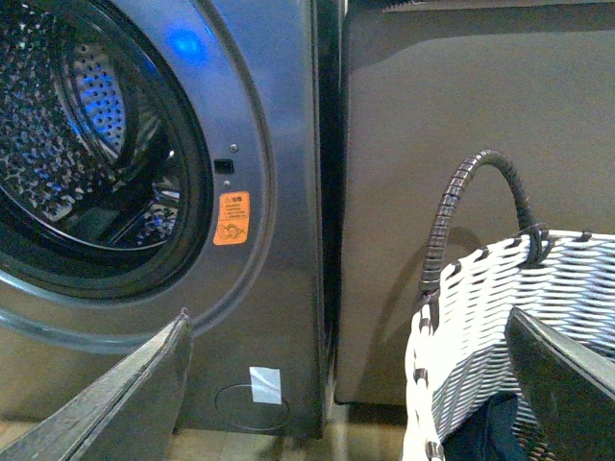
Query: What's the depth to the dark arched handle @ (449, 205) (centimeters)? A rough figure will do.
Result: about 24 centimeters
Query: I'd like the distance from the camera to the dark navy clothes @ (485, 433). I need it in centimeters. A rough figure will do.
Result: about 41 centimeters
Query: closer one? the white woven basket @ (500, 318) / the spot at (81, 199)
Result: the white woven basket @ (500, 318)
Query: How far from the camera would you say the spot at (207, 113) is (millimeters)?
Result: about 339 millimeters
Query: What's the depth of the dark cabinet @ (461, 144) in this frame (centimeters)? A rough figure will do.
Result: about 34 centimeters
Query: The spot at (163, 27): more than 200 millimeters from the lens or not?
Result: yep
